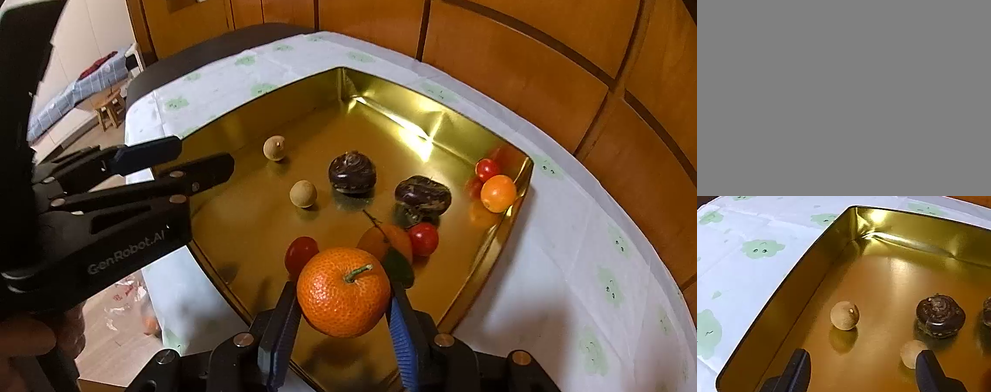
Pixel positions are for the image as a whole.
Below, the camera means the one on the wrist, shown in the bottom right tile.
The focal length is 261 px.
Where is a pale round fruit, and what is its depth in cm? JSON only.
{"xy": [910, 352], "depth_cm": 20.1}
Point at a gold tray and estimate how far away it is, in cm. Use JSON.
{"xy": [763, 330], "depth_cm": 19.1}
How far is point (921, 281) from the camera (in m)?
0.296
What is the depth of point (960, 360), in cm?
21.9
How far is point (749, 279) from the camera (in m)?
0.298
